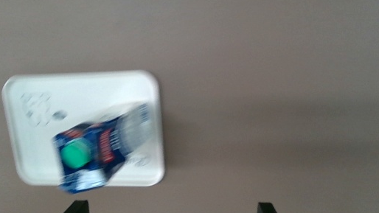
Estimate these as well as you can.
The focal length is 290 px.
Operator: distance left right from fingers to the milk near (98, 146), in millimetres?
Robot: Looks like 108 mm left.
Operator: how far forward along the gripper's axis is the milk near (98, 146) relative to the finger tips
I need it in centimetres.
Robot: 19 cm.
